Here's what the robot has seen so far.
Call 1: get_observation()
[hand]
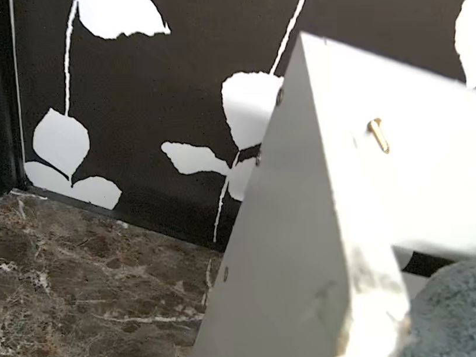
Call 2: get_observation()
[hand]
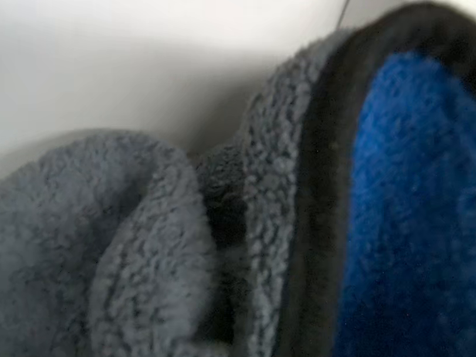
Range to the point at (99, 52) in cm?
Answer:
I'd say 10.6 centimetres.
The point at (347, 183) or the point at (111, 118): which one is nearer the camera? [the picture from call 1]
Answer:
the point at (347, 183)
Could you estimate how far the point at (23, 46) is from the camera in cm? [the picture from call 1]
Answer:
That's 45.8 centimetres.
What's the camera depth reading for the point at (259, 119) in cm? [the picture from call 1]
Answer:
Roughly 46.3 centimetres.
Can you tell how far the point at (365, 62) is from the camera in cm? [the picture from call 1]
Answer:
Looks like 15.8 centimetres.
